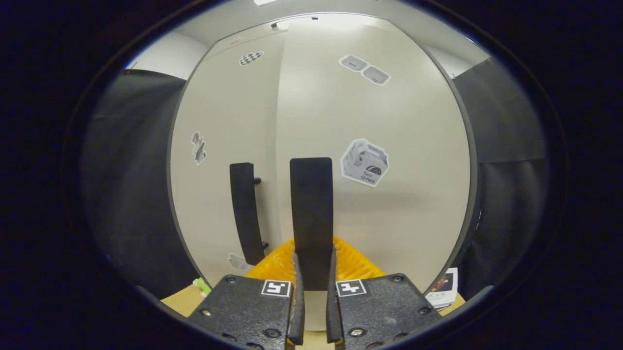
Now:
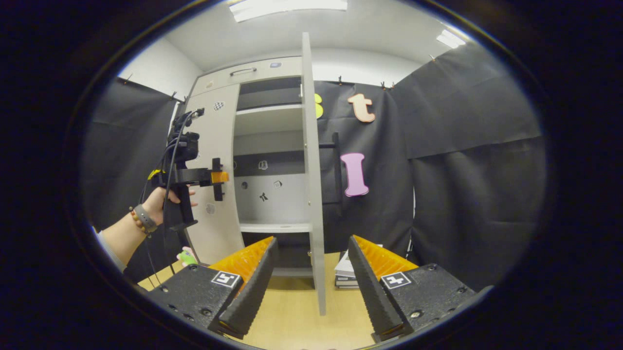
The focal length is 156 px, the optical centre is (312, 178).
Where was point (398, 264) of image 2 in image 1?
on the gripper
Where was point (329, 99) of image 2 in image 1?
hidden
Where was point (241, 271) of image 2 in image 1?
on the gripper
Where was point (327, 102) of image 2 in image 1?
hidden
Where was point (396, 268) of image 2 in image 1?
on the gripper
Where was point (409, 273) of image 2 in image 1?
on the gripper
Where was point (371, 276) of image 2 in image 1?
on the gripper
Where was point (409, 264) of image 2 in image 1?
on the gripper
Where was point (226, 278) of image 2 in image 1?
on the gripper
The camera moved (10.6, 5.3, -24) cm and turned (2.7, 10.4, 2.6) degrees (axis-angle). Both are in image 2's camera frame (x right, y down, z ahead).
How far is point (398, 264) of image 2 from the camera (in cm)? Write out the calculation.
In image 1: it moves with the camera, so can't triangulate
Depth ≈ 8.1 cm
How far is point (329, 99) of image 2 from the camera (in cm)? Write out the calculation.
In image 1: hidden, so can't triangulate
Depth ≈ 102.9 cm
